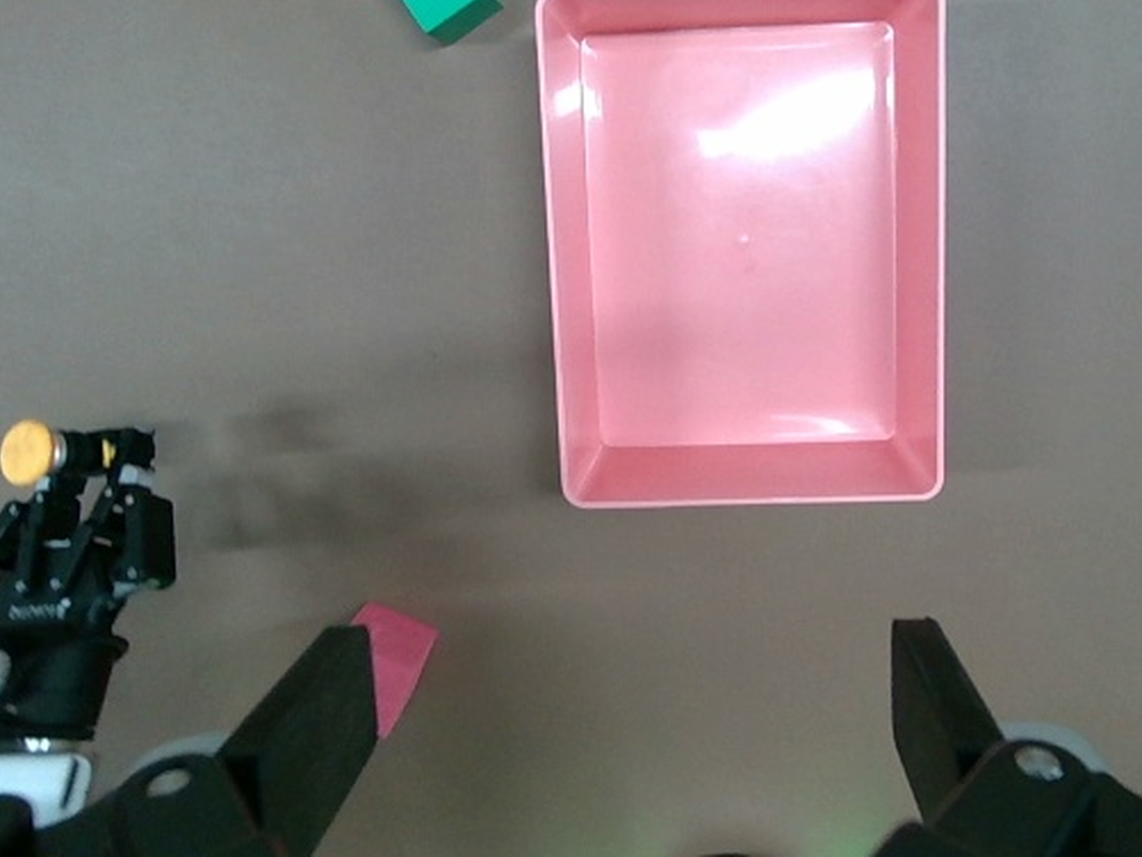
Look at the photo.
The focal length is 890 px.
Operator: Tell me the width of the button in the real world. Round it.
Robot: 4 cm
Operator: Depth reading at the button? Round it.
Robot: 52 cm
